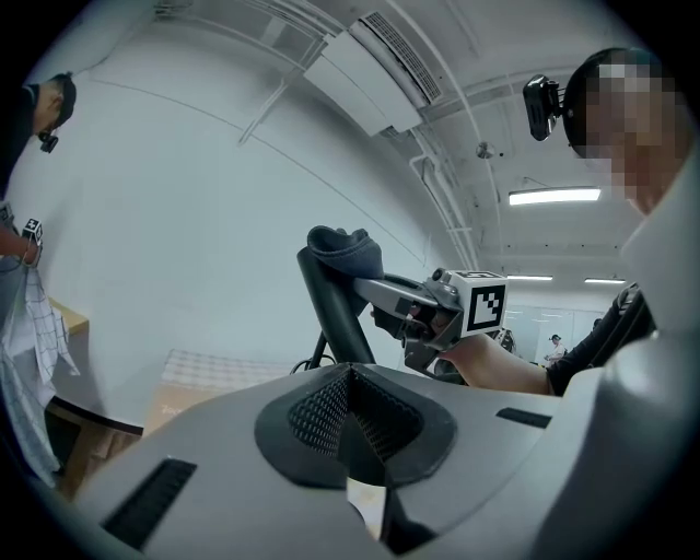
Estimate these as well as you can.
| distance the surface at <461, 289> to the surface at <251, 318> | 109.6 cm. |
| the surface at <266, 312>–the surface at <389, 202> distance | 178.8 cm. |
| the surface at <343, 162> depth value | 140.7 cm. |
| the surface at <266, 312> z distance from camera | 100.4 cm. |
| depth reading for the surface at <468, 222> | 253.3 cm. |
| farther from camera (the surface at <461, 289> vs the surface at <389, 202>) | The surface at <389, 202>. |
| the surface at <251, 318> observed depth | 93.6 cm. |
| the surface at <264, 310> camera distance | 99.4 cm. |
